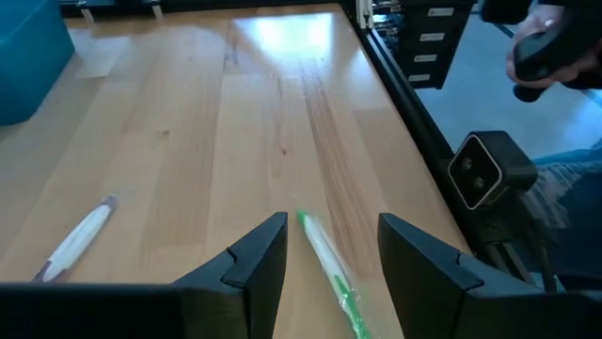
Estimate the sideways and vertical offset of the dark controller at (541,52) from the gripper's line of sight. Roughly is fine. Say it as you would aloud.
right one hundred seventy-two millimetres / up sixty-three millimetres

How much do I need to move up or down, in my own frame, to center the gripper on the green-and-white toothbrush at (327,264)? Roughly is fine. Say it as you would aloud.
down seventy millimetres

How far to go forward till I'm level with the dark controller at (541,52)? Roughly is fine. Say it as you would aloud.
one hundred fifty-four millimetres

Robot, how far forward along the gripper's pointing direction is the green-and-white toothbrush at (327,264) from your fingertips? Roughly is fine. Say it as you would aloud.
seventy-two millimetres

